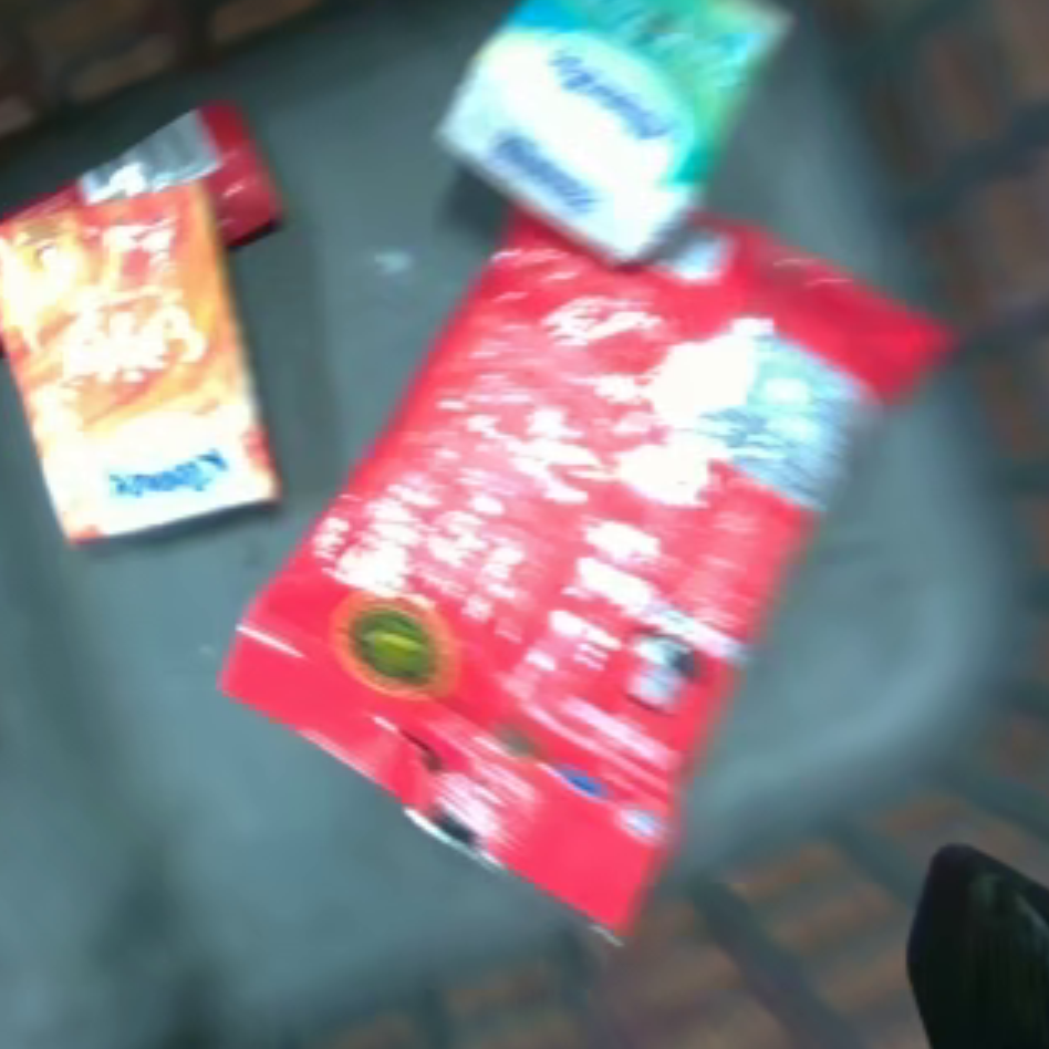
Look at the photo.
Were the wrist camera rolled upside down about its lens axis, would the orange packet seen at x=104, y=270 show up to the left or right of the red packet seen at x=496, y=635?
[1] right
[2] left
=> [1] right
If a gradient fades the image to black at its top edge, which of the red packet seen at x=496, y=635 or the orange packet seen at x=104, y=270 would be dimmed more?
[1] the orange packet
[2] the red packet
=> [1] the orange packet
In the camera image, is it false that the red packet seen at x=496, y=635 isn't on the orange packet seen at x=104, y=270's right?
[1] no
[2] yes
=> [2] yes
